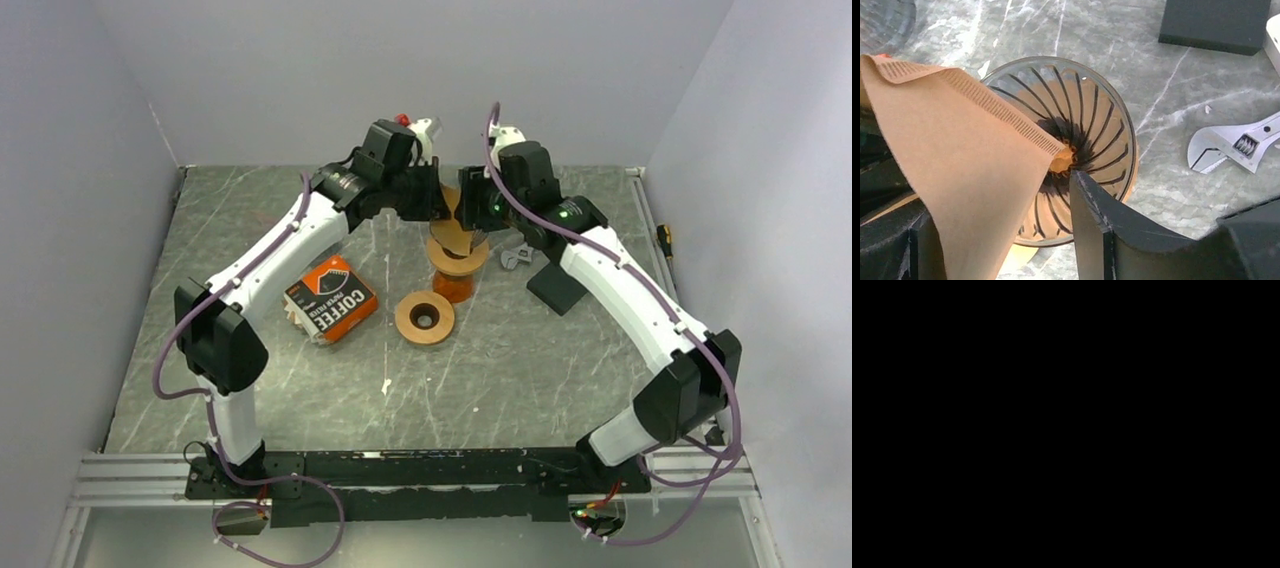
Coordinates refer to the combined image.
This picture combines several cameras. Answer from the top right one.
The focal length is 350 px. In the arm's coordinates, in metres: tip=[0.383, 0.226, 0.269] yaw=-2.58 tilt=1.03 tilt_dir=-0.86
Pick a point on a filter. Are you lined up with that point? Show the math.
Filter: at (961, 151)
Going straight down, the gripper lands at: (1020, 177)
Offset right in the image: about -0.014 m
Offset up in the image: about 0.009 m
Image right, in the arm's axes = (cos(yaw), sin(yaw)) = (cos(-2.58), sin(-2.58)) = (-0.846, -0.533)
Image up, in the arm's axes = (-sin(yaw), cos(yaw)) = (0.533, -0.846)
Move = offset right * image right + offset up * image up = -0.014 * (-0.846, -0.533) + 0.009 * (0.533, -0.846) = (0.017, 0.000) m
New position = tip + move = (0.383, 0.226) + (0.017, 0.000) = (0.400, 0.226) m
Distance to move = sqrt(0.017^2 + 0.000^2) = 0.017 m
Lined up (within 0.02 m)? 0.017 < 0.02, so yes
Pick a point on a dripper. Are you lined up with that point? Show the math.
Dripper: at (1084, 139)
Going straight down, the gripper lands at: (1020, 177)
Offset right in the image: about 0.017 m
Offset up in the image: about 0.028 m
Image right, in the arm's axes = (cos(yaw), sin(yaw)) = (cos(-2.58), sin(-2.58)) = (-0.846, -0.533)
Image up, in the arm's axes = (-sin(yaw), cos(yaw)) = (0.533, -0.846)
Move = offset right * image right + offset up * image up = 0.017 * (-0.846, -0.533) + 0.028 * (0.533, -0.846) = (0.001, -0.033) m
New position = tip + move = (0.383, 0.226) + (0.001, -0.033) = (0.384, 0.193) m
Distance to move = sqrt(0.001^2 + (-0.033)^2) = 0.033 m
Lined up (within 0.02 m)? 0.033 >= 0.02, so no
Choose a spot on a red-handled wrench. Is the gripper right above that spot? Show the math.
Red-handled wrench: at (1251, 139)
Going straight down, the gripper lands at: (1020, 177)
Offset right in the image: about 0.171 m
Offset up in the image: about 0.041 m
Image right, in the arm's axes = (cos(yaw), sin(yaw)) = (cos(-2.58), sin(-2.58)) = (-0.846, -0.533)
Image up, in the arm's axes = (-sin(yaw), cos(yaw)) = (0.533, -0.846)
Move = offset right * image right + offset up * image up = 0.171 * (-0.846, -0.533) + 0.041 * (0.533, -0.846) = (-0.123, -0.126) m
New position = tip + move = (0.383, 0.226) + (-0.123, -0.126) = (0.260, 0.100) m
Distance to move = sqrt((-0.123)^2 + (-0.126)^2) = 0.176 m
Lined up (within 0.02 m)? 0.176 >= 0.02, so no
